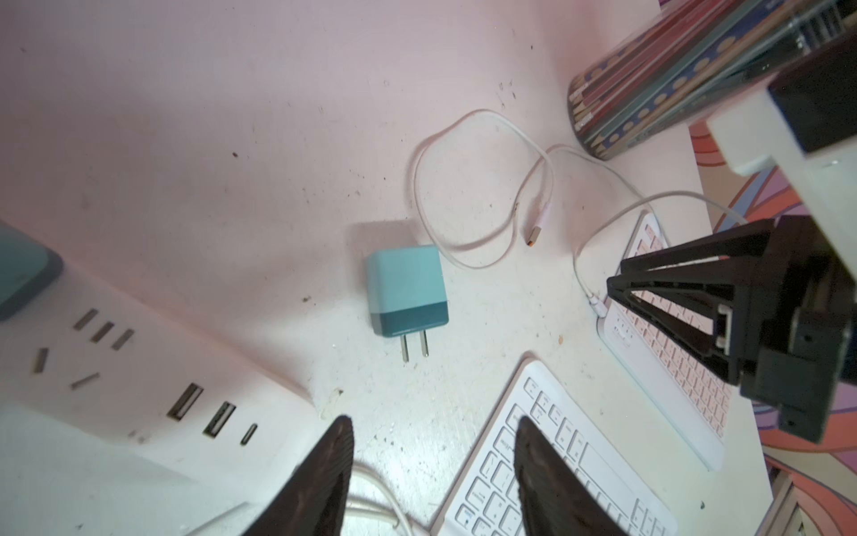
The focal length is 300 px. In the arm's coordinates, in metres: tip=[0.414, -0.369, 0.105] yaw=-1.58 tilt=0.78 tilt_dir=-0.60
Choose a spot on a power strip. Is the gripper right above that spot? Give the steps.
Power strip: pixel (99, 362)
Spot straight below the gripper: (357, 380)
Error right in the image ~ -0.100 m
Error up in the image ~ 0.019 m
Image right, in the arm's axes = (cos(yaw), sin(yaw)) = (cos(-1.58), sin(-1.58)) = (-0.009, -1.000)
Image up, in the arm's axes = (-sin(yaw), cos(yaw)) = (1.000, -0.009)
Move = error right * image right + error up * image up = -0.100 * (-0.009, -1.000) + 0.019 * (1.000, -0.009) = (0.020, 0.100) m
New position = tip + move = (0.414, -0.369) + (0.020, 0.100) = (0.434, -0.269) m
Length of the move = sqrt(0.020**2 + 0.100**2) = 0.102 m
Lined up (within 0.02 m)? 0.102 >= 0.02, so no
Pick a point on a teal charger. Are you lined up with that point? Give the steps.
Teal charger: pixel (406, 289)
Spot straight below the gripper: (357, 380)
Error right in the image ~ 0.018 m
Error up in the image ~ 0.047 m
Image right, in the arm's axes = (cos(yaw), sin(yaw)) = (cos(-1.58), sin(-1.58)) = (-0.009, -1.000)
Image up, in the arm's axes = (-sin(yaw), cos(yaw)) = (1.000, -0.009)
Move = error right * image right + error up * image up = 0.018 * (-0.009, -1.000) + 0.047 * (1.000, -0.009) = (0.047, -0.018) m
New position = tip + move = (0.414, -0.369) + (0.047, -0.018) = (0.461, -0.387) m
Length of the move = sqrt(0.047**2 + (-0.018)**2) = 0.050 m
Lined up (within 0.02 m)? 0.050 >= 0.02, so no
